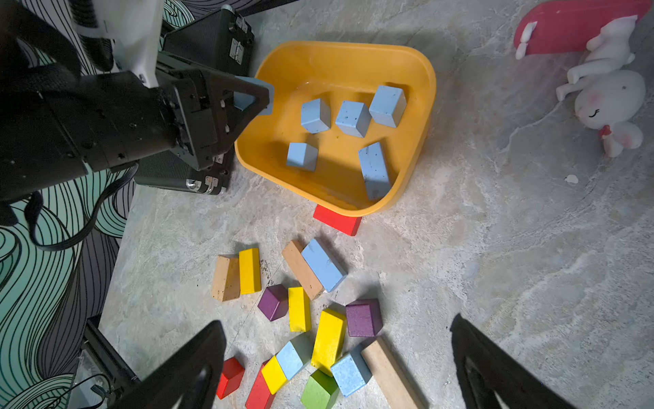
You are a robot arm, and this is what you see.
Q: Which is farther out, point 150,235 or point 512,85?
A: point 150,235
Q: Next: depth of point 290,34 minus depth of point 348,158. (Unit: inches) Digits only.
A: 3.7
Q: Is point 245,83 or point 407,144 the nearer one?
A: point 245,83
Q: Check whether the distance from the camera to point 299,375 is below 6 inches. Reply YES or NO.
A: NO
